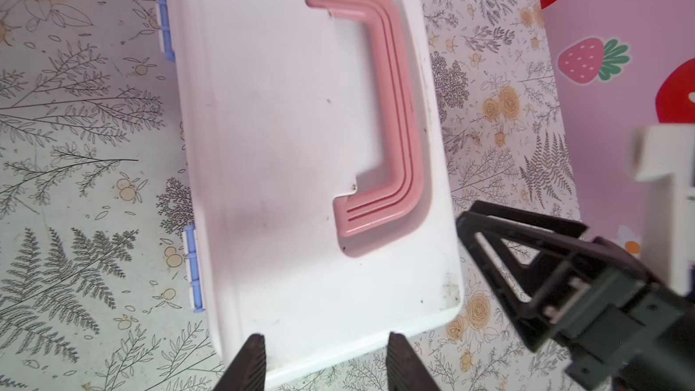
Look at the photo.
how much do we translate the arm in the plane at right angles to the fingers to target the pink handle
Answer:
right: 0.015 m / up: 0.096 m
What is the remaining forward travel for the fingers to reach the pink handle?
Answer:
0.120 m
